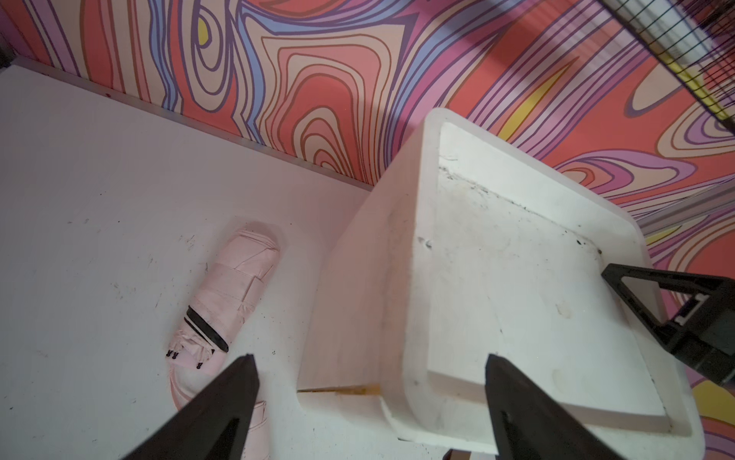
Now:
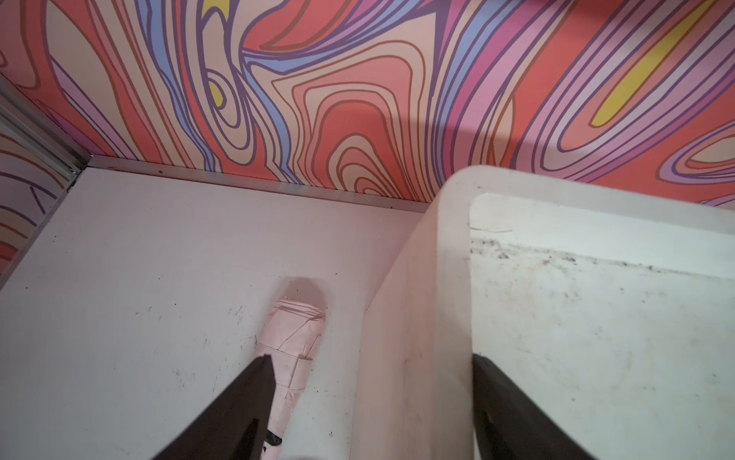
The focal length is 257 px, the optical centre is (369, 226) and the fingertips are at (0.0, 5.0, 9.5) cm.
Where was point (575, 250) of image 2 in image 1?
[488, 186]
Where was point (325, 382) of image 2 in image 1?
[272, 310]
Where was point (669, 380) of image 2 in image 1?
[526, 255]
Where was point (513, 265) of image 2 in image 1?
[454, 183]
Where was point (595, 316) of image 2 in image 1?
[494, 219]
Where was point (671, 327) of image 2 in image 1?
[530, 235]
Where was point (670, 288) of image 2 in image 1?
[532, 219]
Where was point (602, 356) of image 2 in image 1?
[496, 236]
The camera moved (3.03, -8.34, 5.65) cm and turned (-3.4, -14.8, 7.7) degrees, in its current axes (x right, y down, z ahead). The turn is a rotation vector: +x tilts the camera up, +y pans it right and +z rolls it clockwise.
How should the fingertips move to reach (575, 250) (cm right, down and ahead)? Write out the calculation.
Same point in image 1: (488, 186)
Lens distortion: small
Without the rotation = (488, 186) rotated by (3.4, 14.8, -7.7) degrees = (575, 138)
Parallax in y = 138 − 250 = -112 px
Pixels from centre = 138 − 226 = -88 px
Depth = (focal length × move down − pixels from centre × move ahead) ÷ parallax = (257 × (-8.34) − (-88) × 5.65) ÷ (-112) = (-2143.38 − (-497.2)) ÷ (-112) = -1646.18 ÷ (-112) = 14.7 cm
Right of the camera = (x − centre x) × depth ÷ focal length = (575 − 369) × 14.7 ÷ 257 = 11.8 cm
Down from the camera = (y − centre y) × depth ÷ focal length = (250 − 226) × 14.7 ÷ 257 = 1.4 cm
From the fingertips = (right, down, depth) − fingertips = (11.8, 1.4, 14.7) − (0.0, 5.0, 9.5) = (11.8, -3.6, 5.2) cm
Between the fingers? no
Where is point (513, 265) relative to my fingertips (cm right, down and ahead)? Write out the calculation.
Same point in image 1: (454, 183)
Lens distortion: small
Without the rotation = (454, 183) rotated by (3.4, 14.8, -7.7) degrees = (529, 143)
Parallax in y = 143 − 265 = -122 px
Pixels from centre = 143 − 226 = -83 px
Depth = (focal length × move down − pixels from centre × move ahead) ÷ parallax = (257 × (-8.34) − (-83) × 5.65) ÷ (-122) = (-2143.38 − (-468.95)) ÷ (-122) = -1674.43 ÷ (-122) = 13.7 cm
Right of the camera = (x − centre x) × depth ÷ focal length = (513 − 369) × 13.7 ÷ 257 = 7.7 cm
Down from the camera = (y − centre y) × depth ÷ focal length = (265 − 226) × 13.7 ÷ 257 = 2.1 cm
From the fingertips = (right, down, depth) − fingertips = (7.7, 2.1, 13.7) − (0.0, 5.0, 9.5) = (7.7, -2.9, 4.2) cm
Between the fingers? no
